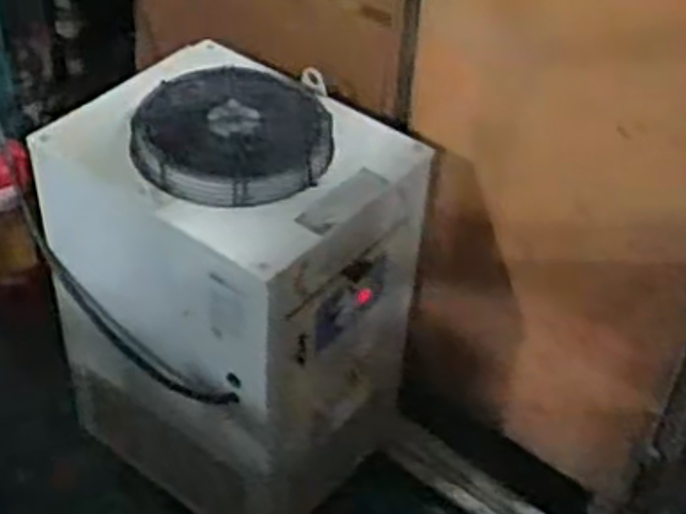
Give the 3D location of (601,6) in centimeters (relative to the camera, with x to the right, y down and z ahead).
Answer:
(34.6, -33.5, 140.2)

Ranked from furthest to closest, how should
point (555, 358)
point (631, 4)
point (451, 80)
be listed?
point (555, 358) > point (451, 80) > point (631, 4)

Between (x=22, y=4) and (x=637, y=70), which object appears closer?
(x=637, y=70)

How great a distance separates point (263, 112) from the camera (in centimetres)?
153.5

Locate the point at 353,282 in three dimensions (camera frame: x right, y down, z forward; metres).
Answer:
(0.016, 0.039, 1.559)

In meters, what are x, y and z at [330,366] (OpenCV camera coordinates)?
(-0.019, 0.173, 1.645)

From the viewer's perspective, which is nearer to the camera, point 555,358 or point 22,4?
point 555,358

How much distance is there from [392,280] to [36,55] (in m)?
1.256

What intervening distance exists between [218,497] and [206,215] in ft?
1.984

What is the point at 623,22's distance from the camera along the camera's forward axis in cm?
139.4

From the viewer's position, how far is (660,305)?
5.577ft

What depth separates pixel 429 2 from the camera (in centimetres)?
155.6

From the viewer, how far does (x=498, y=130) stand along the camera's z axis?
161.9cm

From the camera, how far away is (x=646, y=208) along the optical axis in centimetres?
158.9

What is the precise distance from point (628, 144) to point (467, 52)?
0.901 feet

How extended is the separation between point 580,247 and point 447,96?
1.074 feet

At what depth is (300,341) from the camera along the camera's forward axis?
151.1cm

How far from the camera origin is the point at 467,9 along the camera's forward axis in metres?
1.529

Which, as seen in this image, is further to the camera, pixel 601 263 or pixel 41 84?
pixel 41 84

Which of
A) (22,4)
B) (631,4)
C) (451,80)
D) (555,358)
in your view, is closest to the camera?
(631,4)

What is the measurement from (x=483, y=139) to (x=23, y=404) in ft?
4.305

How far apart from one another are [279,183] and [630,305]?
651mm

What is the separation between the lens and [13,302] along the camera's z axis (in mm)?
2298
